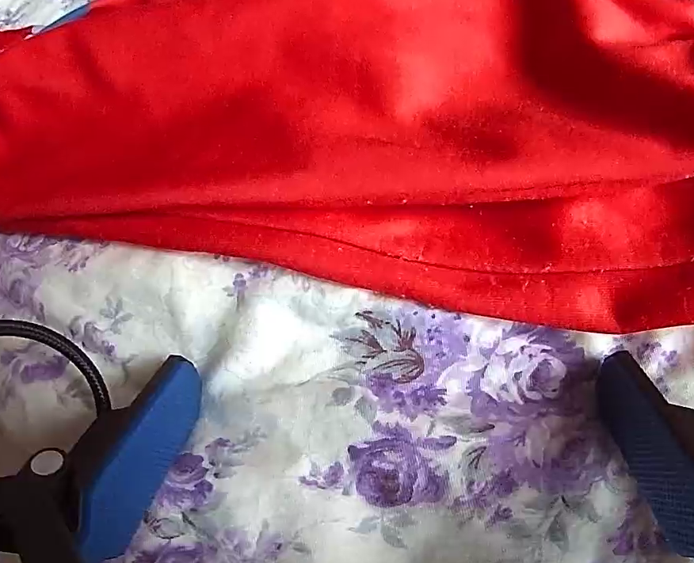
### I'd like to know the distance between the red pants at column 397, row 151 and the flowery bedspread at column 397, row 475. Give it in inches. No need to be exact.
3 in.

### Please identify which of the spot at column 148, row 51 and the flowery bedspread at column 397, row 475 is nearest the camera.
The flowery bedspread at column 397, row 475.

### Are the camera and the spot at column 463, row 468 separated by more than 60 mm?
Yes.

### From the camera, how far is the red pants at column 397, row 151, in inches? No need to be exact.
4 in.

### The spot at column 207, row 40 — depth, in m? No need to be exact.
0.14 m.

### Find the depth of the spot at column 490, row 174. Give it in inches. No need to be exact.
4 in.

